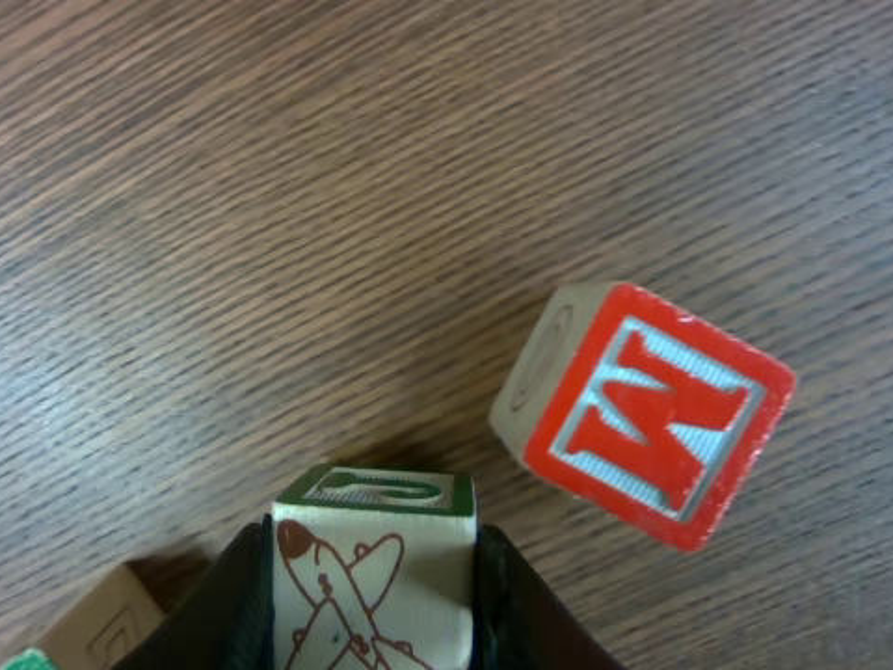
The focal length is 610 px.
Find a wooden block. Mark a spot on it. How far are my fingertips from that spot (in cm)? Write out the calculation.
Where the fingertips would meet: pixel (372, 555), depth ≈ 9.5 cm
Wooden block: pixel (373, 527), depth ≈ 8.7 cm
Forward = object depth - fingertip depth = 8.7 - 9.5 = -0.8 cm
Right of the fingertips ≈ 0.0 cm
Down from the fingertips ≈ -0.7 cm
Distance = sqrt(forward^2 + right^2 + down^2) = sqrt((-0.8)^2 + 0.0^2 + (-0.7)^2) = 1.1 cm
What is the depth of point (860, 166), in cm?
10.9
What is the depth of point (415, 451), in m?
0.12
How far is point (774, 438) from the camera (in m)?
0.11
